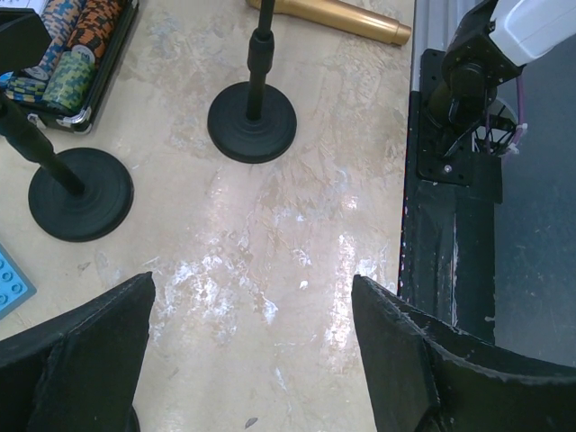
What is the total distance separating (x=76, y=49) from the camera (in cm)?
44.1

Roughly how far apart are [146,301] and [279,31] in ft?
1.633

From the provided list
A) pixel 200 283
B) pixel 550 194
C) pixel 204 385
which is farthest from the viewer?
pixel 550 194

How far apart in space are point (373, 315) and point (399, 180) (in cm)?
39.7

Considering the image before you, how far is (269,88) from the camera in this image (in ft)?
1.606

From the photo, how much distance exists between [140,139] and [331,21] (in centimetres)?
30.6

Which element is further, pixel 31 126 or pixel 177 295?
pixel 177 295

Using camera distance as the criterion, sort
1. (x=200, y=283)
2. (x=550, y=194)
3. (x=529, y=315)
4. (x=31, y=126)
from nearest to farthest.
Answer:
(x=31, y=126), (x=200, y=283), (x=529, y=315), (x=550, y=194)

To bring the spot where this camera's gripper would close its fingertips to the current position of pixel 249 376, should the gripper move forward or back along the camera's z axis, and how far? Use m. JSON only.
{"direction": "forward", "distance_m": 0.248}

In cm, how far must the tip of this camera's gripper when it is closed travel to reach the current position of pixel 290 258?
29.4

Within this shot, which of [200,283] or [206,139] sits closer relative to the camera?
[200,283]

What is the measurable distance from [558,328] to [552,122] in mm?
279

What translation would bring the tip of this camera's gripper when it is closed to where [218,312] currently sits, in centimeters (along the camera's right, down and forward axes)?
(-6.1, 7.8, 26.3)

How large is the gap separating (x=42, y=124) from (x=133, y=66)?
0.135 metres

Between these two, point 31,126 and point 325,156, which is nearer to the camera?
point 31,126

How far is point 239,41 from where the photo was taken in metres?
0.523

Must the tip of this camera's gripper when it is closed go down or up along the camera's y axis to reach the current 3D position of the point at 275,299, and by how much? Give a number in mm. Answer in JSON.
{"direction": "down", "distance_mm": 66}

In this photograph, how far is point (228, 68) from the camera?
1.662ft

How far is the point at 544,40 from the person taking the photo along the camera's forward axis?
1.159ft

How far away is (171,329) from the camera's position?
0.398 meters

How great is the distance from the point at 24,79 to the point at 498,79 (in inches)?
20.47

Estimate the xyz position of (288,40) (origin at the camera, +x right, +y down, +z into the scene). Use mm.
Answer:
(0, -243, 535)

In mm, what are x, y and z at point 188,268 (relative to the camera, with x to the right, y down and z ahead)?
(-109, 58, 420)

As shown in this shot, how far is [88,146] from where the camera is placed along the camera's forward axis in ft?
1.467

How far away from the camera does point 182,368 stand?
388mm

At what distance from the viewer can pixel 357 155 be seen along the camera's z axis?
494mm

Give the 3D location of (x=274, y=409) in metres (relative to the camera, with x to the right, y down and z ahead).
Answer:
(-0.014, 0.197, 0.389)
